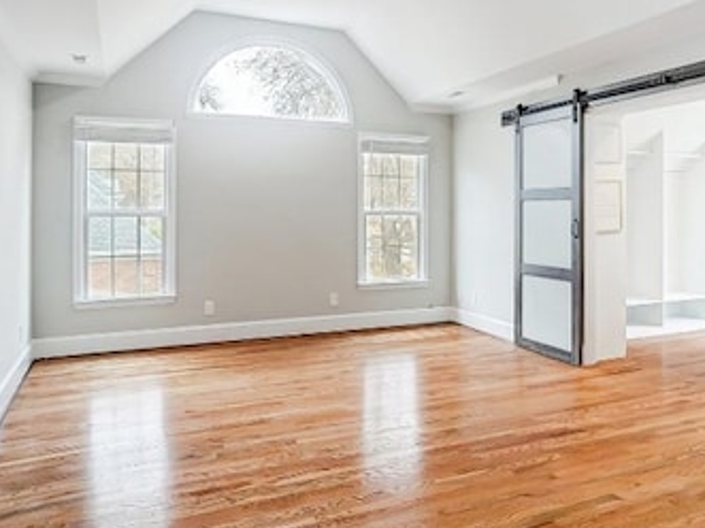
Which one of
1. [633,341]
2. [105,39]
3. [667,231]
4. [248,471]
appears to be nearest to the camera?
[248,471]

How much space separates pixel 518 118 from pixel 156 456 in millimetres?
4297

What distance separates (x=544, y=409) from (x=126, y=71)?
4.90m

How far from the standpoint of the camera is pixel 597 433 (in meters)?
3.70

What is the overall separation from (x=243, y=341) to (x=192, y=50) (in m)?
2.94

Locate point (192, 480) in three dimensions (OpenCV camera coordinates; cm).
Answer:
(-76, 105, 336)

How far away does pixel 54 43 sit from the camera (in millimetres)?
4827

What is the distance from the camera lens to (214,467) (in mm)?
3517

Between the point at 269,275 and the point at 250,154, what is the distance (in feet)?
4.18

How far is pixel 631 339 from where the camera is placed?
6340mm

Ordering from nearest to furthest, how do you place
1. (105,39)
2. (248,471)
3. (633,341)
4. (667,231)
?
(248,471) → (105,39) → (633,341) → (667,231)

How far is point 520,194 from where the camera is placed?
19.9 feet

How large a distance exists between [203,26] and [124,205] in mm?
1916

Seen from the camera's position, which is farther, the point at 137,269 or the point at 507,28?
the point at 137,269

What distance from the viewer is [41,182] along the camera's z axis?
6.22 m

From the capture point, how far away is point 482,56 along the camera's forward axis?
5395 millimetres

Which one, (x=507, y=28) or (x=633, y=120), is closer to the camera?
(x=507, y=28)

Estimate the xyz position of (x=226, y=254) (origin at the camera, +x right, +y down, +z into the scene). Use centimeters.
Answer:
(-124, -11, 680)

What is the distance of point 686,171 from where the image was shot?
24.5 feet

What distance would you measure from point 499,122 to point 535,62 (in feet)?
4.90

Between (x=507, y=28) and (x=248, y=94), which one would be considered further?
(x=248, y=94)

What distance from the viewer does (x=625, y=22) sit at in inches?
153

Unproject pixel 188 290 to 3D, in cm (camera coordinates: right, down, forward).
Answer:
(-158, 25, 670)
